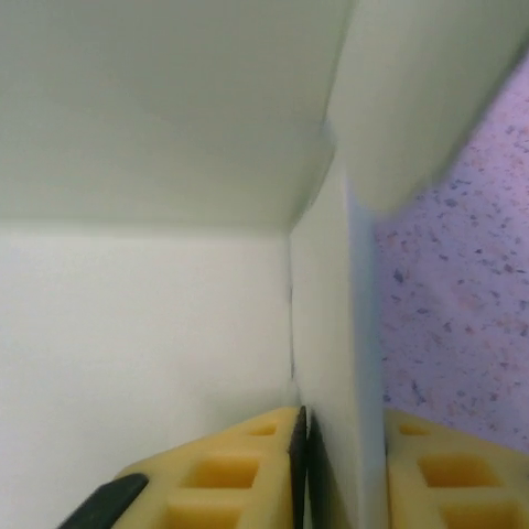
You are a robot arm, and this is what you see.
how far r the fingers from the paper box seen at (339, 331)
My estimate: 33 mm.
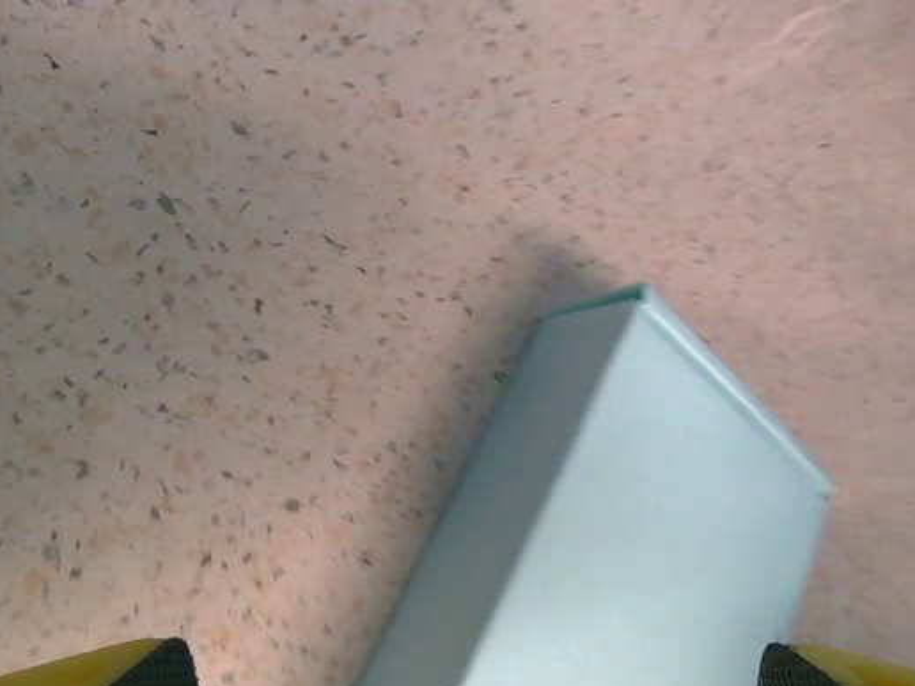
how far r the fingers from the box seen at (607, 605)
My estimate: 78 mm.
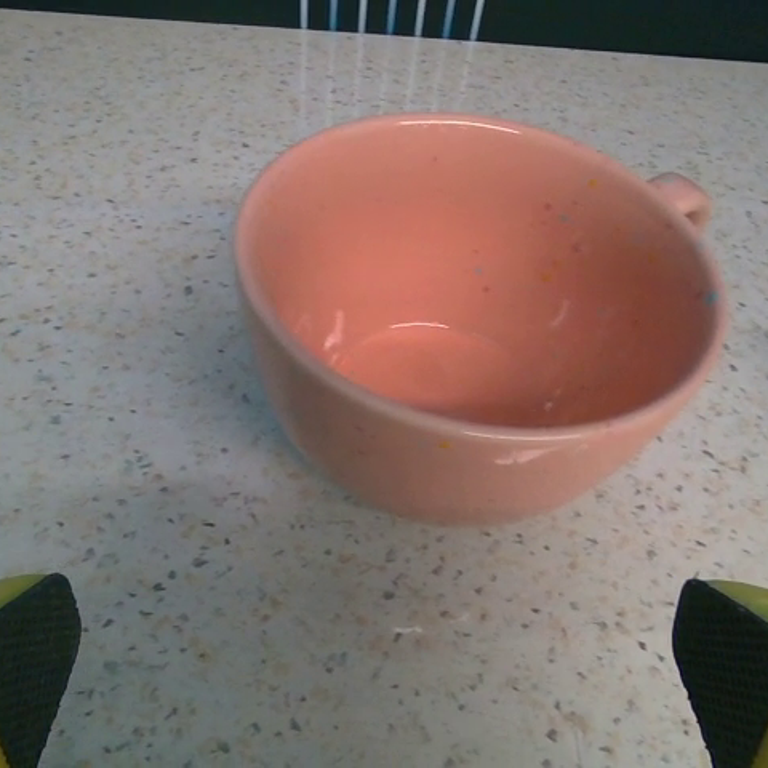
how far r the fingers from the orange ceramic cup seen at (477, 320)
My estimate: 134 mm.
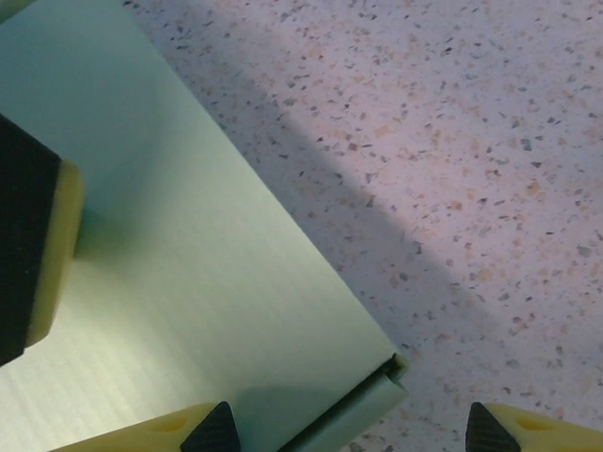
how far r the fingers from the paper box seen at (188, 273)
My estimate: 52 mm.
